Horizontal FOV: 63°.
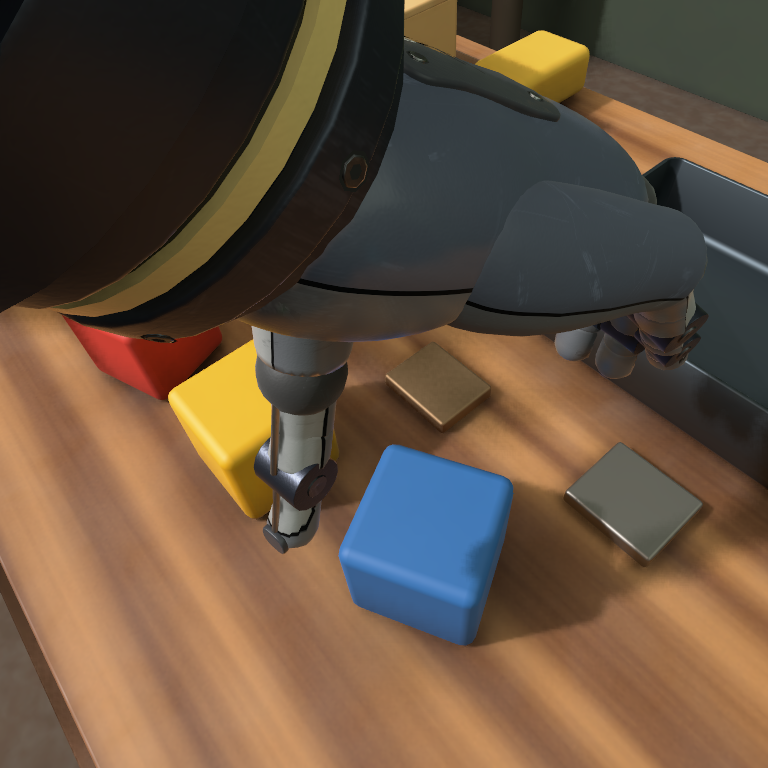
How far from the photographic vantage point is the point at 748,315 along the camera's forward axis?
38.5 cm

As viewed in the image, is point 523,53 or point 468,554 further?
point 523,53

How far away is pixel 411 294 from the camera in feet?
0.26

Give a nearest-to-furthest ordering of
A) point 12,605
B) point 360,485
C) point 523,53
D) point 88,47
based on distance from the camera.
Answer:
1. point 88,47
2. point 360,485
3. point 12,605
4. point 523,53

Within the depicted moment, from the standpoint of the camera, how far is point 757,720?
0.25m

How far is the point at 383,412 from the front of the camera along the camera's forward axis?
362 mm

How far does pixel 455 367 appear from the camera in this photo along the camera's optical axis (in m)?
0.37

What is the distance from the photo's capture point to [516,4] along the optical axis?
2342mm

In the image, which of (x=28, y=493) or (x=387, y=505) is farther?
(x=28, y=493)

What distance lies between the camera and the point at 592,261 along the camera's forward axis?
0.307ft

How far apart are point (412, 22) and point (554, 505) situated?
0.32 metres

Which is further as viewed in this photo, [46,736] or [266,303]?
[46,736]

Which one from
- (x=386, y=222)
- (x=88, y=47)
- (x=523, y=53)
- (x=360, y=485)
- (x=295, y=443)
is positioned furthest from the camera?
(x=523, y=53)

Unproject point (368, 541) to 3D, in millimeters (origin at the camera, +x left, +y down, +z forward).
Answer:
(6, 63, 250)

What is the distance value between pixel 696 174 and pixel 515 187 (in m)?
0.39

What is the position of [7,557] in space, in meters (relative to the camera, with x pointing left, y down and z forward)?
(0.195, 0.090, 0.322)

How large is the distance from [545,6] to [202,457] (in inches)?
114.03

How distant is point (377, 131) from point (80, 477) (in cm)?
34.2

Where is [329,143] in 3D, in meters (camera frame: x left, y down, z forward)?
(0.005, -0.022, 0.057)

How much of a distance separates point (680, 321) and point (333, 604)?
21.5cm

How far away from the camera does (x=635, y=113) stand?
1.770 ft

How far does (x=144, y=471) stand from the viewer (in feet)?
1.14

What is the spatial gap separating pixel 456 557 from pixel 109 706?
17.0 centimetres
